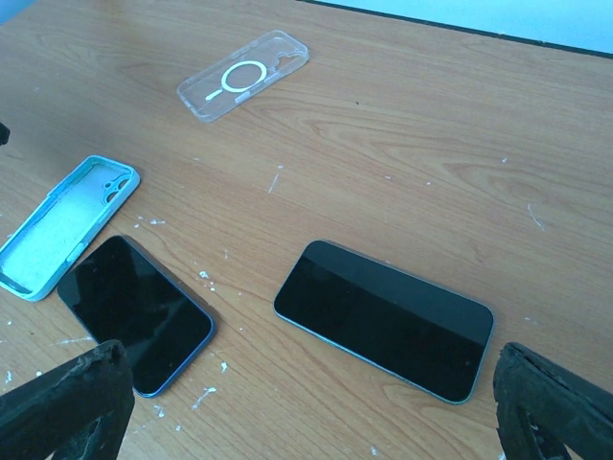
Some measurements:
(1) How long does the phone at column 426, row 334 measure from end to end, in millimetres? Roughly is fine.
Solution: 146
(2) For a two-finger grasp, how wide is the phone at column 426, row 334, in millimetres? Roughly is fine.
Solution: 70
(3) Ranking the phone at column 426, row 334 and the light blue case at column 41, row 251 by distance from the camera, which comes out farther?
Solution: light blue case
